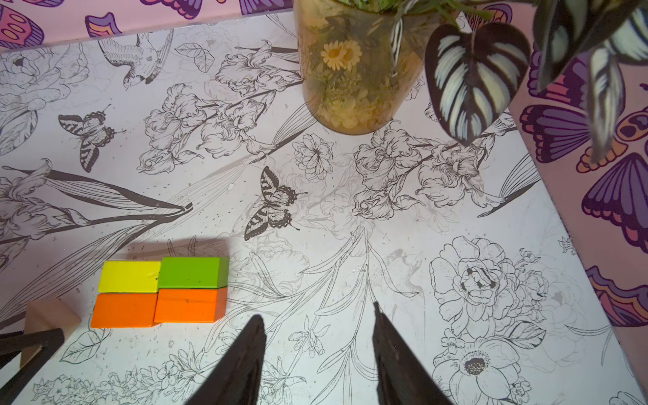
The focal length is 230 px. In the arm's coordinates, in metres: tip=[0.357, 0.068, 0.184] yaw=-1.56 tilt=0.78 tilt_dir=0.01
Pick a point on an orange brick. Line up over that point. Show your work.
Orange brick: pixel (127, 309)
Where the gripper would land: (319, 296)
Gap right in the image ≈ -0.193 m
Gap up in the image ≈ -0.010 m
Image right, in the arm's axes = (cos(yaw), sin(yaw)) = (cos(-1.56), sin(-1.56)) = (0.011, -1.000)
Image up, in the arm's axes = (-sin(yaw), cos(yaw)) = (1.000, 0.011)
Move = gap right × image right + gap up × image up = -0.193 × (0.011, -1.000) + (-0.010) × (1.000, 0.011) = (-0.012, 0.193) m
Goal = tip + move = (0.357, 0.068) + (-0.012, 0.193) = (0.345, 0.261) m
Length of the move = √((-0.012)² + 0.193²) = 0.193 m
Lined up to begin with (within 0.02 m)? 0.193 ≥ 0.02, so no
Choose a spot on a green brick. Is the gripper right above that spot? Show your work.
Green brick: pixel (183, 272)
Where the gripper would land: (319, 296)
Gap right in the image ≈ -0.143 m
Gap up in the image ≈ 0.024 m
Image right, in the arm's axes = (cos(yaw), sin(yaw)) = (cos(-1.56), sin(-1.56)) = (0.011, -1.000)
Image up, in the arm's axes = (-sin(yaw), cos(yaw)) = (1.000, 0.011)
Move = gap right × image right + gap up × image up = -0.143 × (0.011, -1.000) + 0.024 × (1.000, 0.011) = (0.022, 0.143) m
Goal = tip + move = (0.357, 0.068) + (0.022, 0.143) = (0.379, 0.211) m
Length of the move = √(0.022² + 0.143²) = 0.145 m
Lined up (within 0.02 m)? 0.145 ≥ 0.02, so no
